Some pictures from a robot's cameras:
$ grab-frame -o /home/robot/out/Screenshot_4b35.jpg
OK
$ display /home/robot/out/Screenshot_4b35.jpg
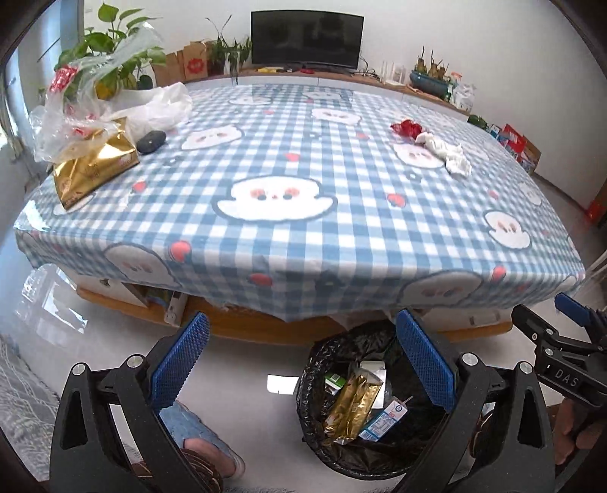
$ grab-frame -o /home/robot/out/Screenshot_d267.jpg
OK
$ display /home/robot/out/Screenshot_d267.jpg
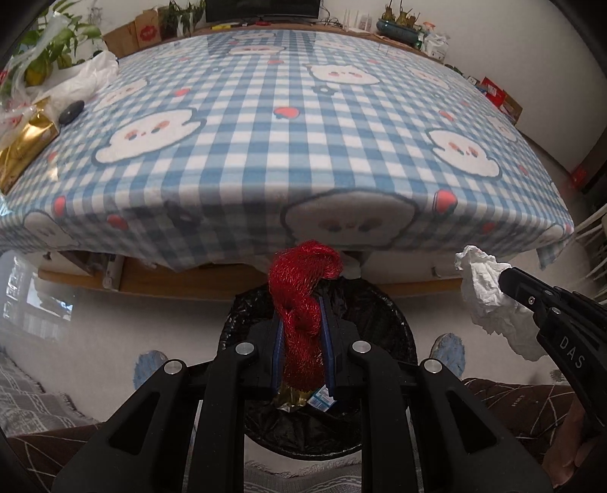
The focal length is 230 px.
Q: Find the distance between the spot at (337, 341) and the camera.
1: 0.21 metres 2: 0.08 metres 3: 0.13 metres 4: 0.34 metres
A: 2
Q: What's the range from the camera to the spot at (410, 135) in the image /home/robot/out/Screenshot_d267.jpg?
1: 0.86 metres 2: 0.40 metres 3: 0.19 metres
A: 3
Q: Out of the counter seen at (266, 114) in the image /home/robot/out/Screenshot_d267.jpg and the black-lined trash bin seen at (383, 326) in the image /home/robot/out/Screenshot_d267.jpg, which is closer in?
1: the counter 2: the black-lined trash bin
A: 1
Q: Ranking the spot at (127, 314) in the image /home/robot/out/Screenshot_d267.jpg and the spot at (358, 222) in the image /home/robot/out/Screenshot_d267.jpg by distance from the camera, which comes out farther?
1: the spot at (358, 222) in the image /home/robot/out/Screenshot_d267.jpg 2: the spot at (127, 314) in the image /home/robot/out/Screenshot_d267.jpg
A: 2
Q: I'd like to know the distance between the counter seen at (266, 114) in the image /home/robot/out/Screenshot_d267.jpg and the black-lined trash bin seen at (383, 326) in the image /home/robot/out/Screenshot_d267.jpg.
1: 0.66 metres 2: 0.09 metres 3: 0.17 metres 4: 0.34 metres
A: 4
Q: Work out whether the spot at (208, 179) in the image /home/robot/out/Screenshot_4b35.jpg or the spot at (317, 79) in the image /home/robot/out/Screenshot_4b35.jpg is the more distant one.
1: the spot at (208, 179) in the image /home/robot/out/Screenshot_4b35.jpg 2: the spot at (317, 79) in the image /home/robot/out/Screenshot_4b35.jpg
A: 2
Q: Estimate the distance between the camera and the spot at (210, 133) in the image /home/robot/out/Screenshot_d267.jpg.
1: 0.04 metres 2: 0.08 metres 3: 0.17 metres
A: 3
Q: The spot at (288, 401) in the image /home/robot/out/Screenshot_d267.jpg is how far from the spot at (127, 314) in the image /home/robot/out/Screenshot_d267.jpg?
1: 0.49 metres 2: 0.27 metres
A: 1
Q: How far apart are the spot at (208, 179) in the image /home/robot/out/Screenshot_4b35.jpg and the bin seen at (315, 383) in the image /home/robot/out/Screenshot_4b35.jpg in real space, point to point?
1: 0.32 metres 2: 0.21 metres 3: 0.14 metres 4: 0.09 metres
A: 1
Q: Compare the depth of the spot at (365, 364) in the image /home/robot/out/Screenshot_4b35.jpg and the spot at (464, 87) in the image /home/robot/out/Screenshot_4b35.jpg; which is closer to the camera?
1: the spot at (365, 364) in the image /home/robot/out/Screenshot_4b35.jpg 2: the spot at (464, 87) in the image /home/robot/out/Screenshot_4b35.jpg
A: 1
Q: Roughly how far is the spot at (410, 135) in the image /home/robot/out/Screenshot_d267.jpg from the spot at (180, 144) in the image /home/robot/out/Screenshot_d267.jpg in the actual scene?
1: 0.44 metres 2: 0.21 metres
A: 2
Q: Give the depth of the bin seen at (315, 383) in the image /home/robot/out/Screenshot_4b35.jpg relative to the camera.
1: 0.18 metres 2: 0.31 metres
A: 2
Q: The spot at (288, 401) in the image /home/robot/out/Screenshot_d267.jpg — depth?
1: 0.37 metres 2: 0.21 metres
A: 1
